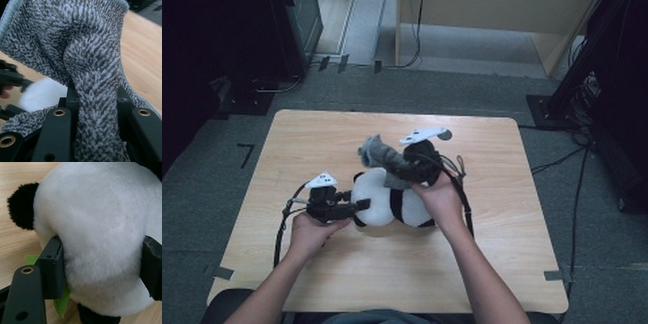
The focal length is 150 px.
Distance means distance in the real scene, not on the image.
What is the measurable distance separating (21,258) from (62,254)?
0.263 feet

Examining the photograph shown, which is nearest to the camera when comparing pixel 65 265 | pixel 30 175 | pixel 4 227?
pixel 65 265

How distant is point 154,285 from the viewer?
0.241 feet

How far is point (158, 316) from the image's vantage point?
0.545 ft

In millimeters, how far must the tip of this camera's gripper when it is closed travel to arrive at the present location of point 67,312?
71

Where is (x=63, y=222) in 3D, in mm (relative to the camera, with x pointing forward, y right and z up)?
(100, -12, 14)

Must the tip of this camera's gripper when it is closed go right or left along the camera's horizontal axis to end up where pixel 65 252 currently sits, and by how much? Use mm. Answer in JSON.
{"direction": "left", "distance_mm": 23}

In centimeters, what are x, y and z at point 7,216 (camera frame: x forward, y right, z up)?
(17.6, -8.6, 3.2)

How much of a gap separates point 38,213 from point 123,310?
0.321 feet

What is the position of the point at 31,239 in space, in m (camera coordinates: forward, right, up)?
(0.169, -0.056, 0.004)

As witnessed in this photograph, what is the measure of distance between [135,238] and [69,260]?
4.5cm

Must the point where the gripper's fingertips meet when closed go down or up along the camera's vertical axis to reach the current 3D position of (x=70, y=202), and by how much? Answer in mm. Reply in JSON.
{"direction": "up", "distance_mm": 30}

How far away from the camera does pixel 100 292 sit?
0.102 metres

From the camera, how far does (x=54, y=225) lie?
0.319ft

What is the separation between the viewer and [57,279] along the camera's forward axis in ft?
0.253

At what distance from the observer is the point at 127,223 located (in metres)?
0.096

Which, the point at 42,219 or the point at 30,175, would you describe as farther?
the point at 30,175

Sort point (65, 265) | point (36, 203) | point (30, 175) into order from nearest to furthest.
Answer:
1. point (65, 265)
2. point (36, 203)
3. point (30, 175)

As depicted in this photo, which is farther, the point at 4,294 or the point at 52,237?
the point at 52,237

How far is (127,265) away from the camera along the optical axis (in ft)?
0.310

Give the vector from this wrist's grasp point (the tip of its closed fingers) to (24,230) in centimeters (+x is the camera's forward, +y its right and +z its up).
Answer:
(6.1, -7.9, 1.7)

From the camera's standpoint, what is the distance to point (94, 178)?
0.099 metres

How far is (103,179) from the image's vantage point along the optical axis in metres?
0.098

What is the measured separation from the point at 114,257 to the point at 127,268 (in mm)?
11

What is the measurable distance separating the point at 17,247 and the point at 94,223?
0.099 metres
